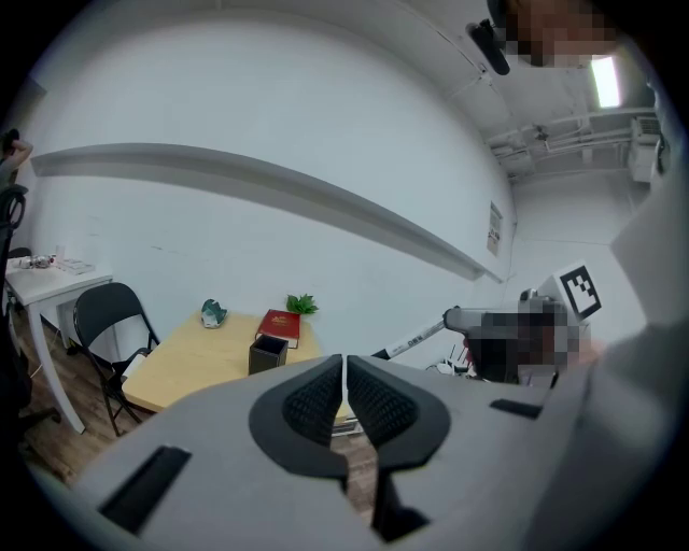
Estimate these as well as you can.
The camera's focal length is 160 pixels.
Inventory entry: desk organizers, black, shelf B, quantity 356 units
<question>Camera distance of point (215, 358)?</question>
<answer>I'd estimate 0.418 m.</answer>
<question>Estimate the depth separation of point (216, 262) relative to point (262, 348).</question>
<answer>Approximately 0.270 m.</answer>
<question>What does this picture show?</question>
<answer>A fisheye view from a gripper in a white-walled room, with a light wooden table holding a red book, a dark open-topped box, a green plant and a crumpled-looking green and white item.</answer>
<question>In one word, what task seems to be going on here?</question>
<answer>Manipulation</answer>
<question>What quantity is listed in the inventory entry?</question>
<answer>356 units</answer>
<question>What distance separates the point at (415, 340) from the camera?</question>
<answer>0.196 m.</answer>
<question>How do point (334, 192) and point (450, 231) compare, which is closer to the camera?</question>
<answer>Point (334, 192), I think.</answer>
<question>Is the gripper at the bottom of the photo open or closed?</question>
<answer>The gripper looks nearly closed, with only a narrow gap between its fingers.</answer>
